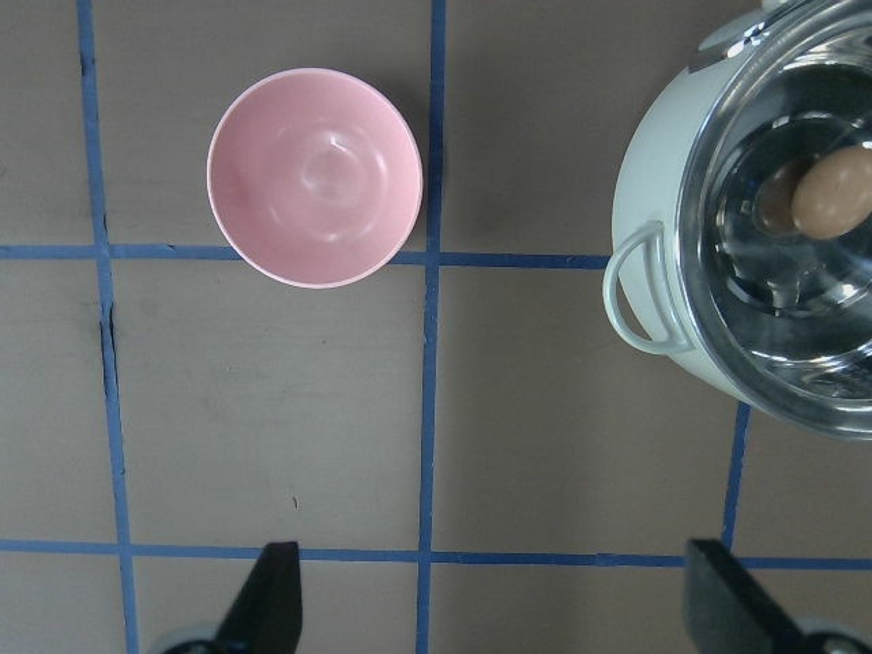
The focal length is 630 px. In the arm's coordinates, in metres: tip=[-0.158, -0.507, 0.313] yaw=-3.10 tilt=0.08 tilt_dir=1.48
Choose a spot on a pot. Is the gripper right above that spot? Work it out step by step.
Pot: at (758, 309)
Spot straight below the gripper: (460, 329)
Offset right in the image ≈ 0.196 m
Offset up in the image ≈ 0.020 m
Image right, in the arm's axes = (cos(yaw), sin(yaw)) = (cos(-3.10), sin(-3.10)) = (-0.999, -0.042)
Image up, in the arm's axes = (-sin(yaw), cos(yaw)) = (0.042, -0.999)
Move = offset right · image right + offset up · image up = 0.196 · (-0.999, -0.042) + 0.020 · (0.042, -0.999) = (-0.195, -0.028) m
New position = tip + move = (-0.158, -0.507) + (-0.195, -0.028) = (-0.353, -0.535) m
Length of the move = √((-0.195)² + (-0.028)²) = 0.197 m
Lined up (within 0.02 m)? 0.197 ≥ 0.02, so no
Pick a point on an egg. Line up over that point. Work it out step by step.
Egg: at (831, 203)
Spot straight below the gripper: (460, 329)
Offset right in the image ≈ 0.222 m
Offset up in the image ≈ 0.089 m
Image right, in the arm's axes = (cos(yaw), sin(yaw)) = (cos(-3.10), sin(-3.10)) = (-0.999, -0.042)
Image up, in the arm's axes = (-sin(yaw), cos(yaw)) = (0.042, -0.999)
Move = offset right · image right + offset up · image up = 0.222 · (-0.999, -0.042) + 0.089 · (0.042, -0.999) = (-0.218, -0.098) m
New position = tip + move = (-0.158, -0.507) + (-0.218, -0.098) = (-0.376, -0.605) m
Length of the move = √((-0.218)² + (-0.098)²) = 0.239 m
Lined up already (within 0.02 m)? 0.239 ≥ 0.02, so no
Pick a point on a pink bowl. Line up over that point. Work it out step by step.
Pink bowl: at (314, 169)
Spot straight below the gripper: (460, 329)
Offset right in the image ≈ -0.101 m
Offset up in the image ≈ 0.116 m
Image right, in the arm's axes = (cos(yaw), sin(yaw)) = (cos(-3.10), sin(-3.10)) = (-0.999, -0.042)
Image up, in the arm's axes = (-sin(yaw), cos(yaw)) = (0.042, -0.999)
Move = offset right · image right + offset up · image up = -0.101 · (-0.999, -0.042) + 0.116 · (0.042, -0.999) = (0.106, -0.112) m
New position = tip + move = (-0.158, -0.507) + (0.106, -0.112) = (-0.052, -0.619) m
Length of the move = √(0.106² + (-0.112)²) = 0.154 m
Lined up already (within 0.02 m)? 0.154 ≥ 0.02, so no
